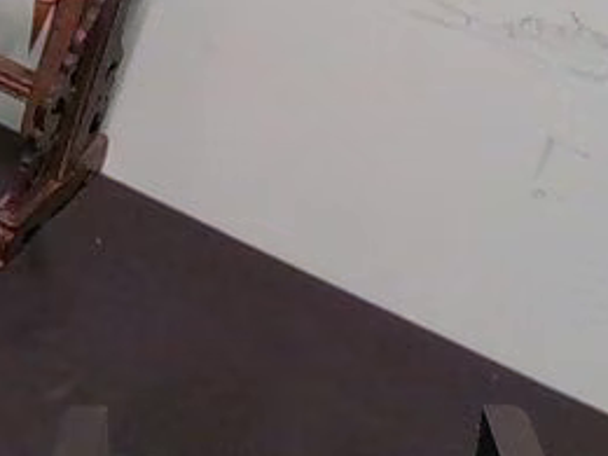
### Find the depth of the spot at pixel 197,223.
44.3 centimeters, roughly.

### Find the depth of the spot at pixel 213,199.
43.9 centimeters, roughly.

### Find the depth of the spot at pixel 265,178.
42.8 centimeters, roughly.

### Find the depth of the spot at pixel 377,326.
42.8 centimeters, roughly.

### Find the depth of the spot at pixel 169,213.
43.9 centimeters, roughly.

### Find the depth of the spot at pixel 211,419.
34.0 centimeters, roughly.

